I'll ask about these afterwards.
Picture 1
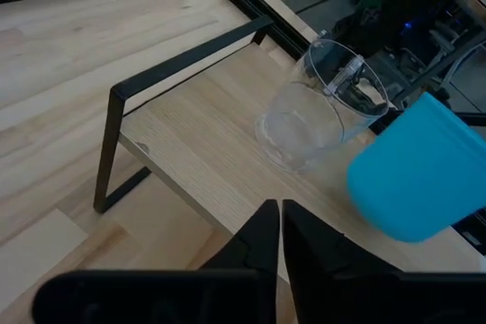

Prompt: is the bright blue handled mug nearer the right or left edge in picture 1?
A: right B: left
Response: A

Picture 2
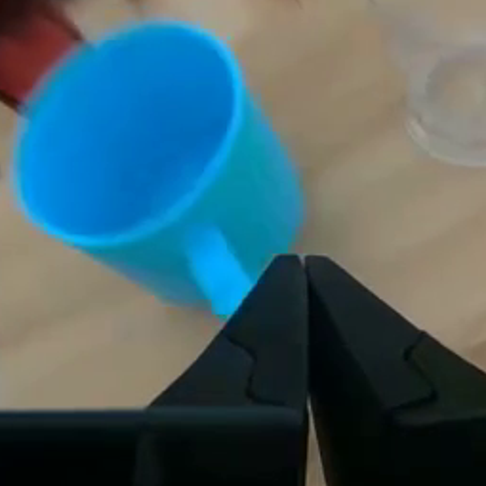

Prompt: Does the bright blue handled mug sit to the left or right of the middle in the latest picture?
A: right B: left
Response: B

